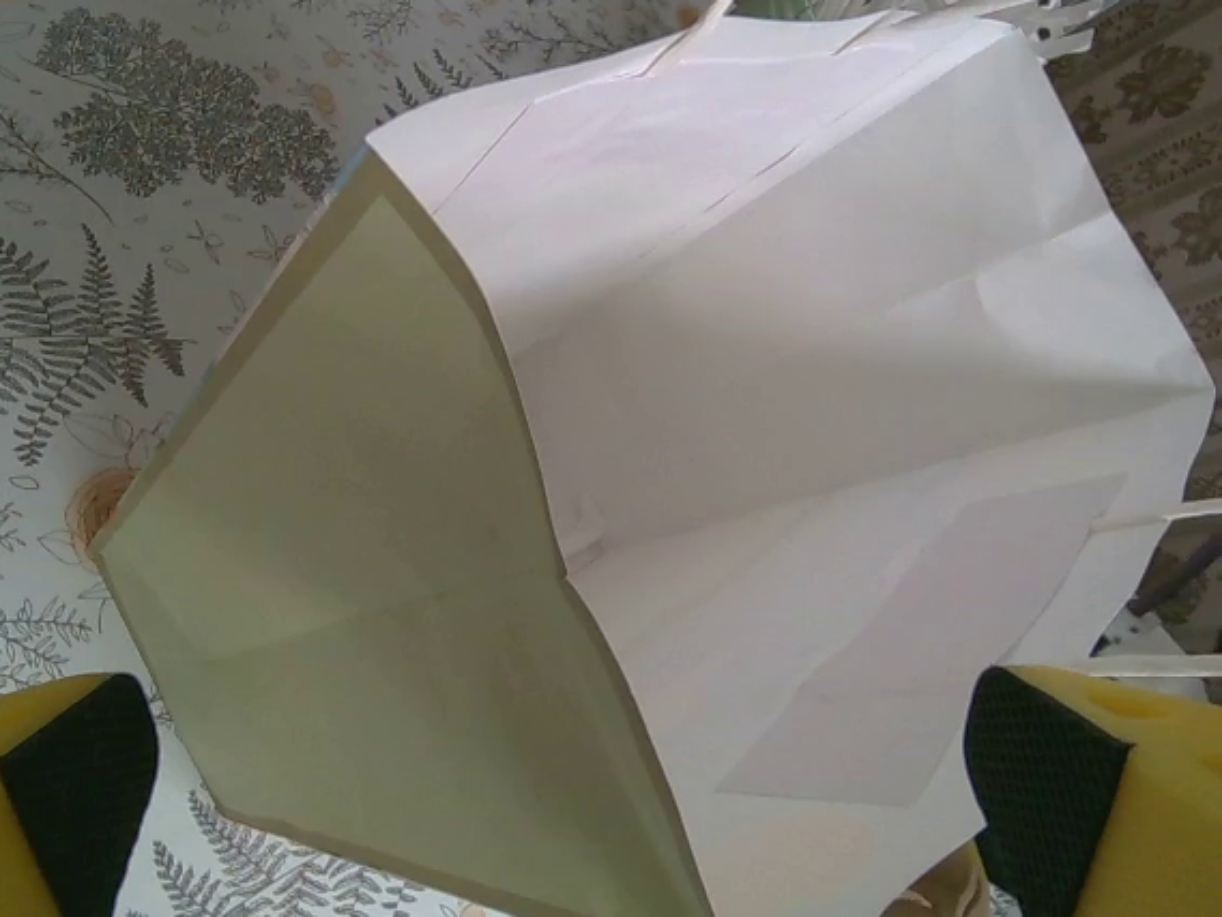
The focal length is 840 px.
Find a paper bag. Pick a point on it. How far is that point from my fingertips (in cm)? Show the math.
Where the fingertips would meet: at (558, 709), depth ≈ 9.4 cm
Paper bag: at (757, 486), depth ≈ 33.6 cm
Ahead = object depth - fingertip depth = 33.6 - 9.4 = 24.2 cm
Right of the fingertips ≈ 8.5 cm
Down from the fingertips ≈ -0.1 cm
Distance = sqrt(ahead^2 + right^2 + down^2) = sqrt(24.2^2 + 8.5^2 + (-0.1)^2) = 25.6 cm
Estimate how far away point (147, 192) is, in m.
0.355
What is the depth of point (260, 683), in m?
0.209
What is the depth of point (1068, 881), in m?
0.078
